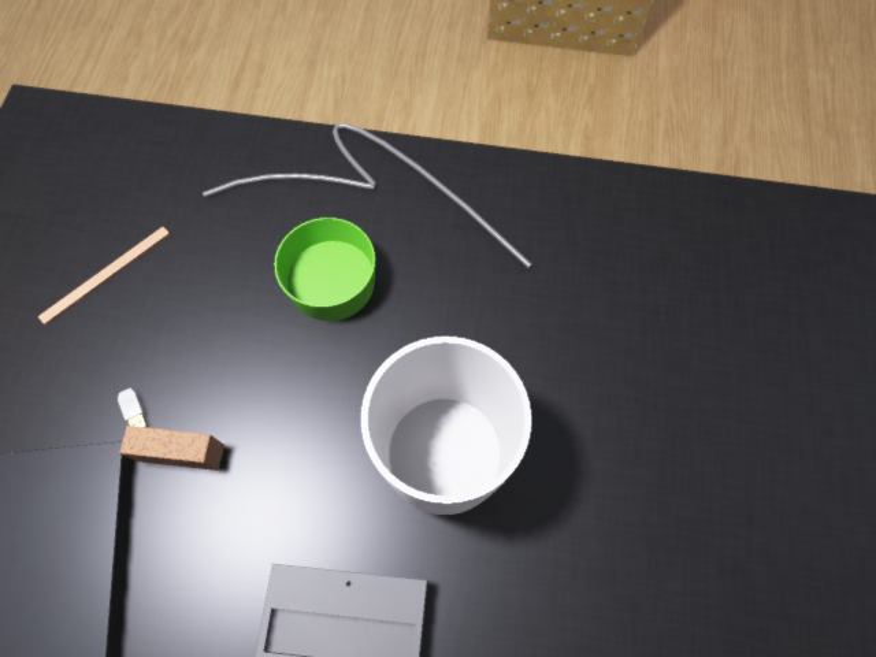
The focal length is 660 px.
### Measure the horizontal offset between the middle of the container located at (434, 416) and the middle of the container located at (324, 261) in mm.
194

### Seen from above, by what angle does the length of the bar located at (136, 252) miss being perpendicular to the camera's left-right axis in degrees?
46

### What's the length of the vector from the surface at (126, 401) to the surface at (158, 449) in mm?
73

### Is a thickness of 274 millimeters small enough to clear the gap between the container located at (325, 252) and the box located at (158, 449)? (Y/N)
N

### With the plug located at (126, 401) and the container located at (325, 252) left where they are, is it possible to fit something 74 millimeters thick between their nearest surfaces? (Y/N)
Y

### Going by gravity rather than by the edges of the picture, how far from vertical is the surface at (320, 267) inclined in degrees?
90

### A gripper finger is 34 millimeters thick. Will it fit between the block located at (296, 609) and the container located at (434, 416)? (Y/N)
Y

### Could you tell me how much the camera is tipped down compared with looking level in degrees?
68

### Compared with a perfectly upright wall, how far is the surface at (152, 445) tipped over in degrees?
90

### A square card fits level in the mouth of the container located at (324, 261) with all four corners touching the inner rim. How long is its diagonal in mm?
86

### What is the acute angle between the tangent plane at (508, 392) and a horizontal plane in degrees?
88

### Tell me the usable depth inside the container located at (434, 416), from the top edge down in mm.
123

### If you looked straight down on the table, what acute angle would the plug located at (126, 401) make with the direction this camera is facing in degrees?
28

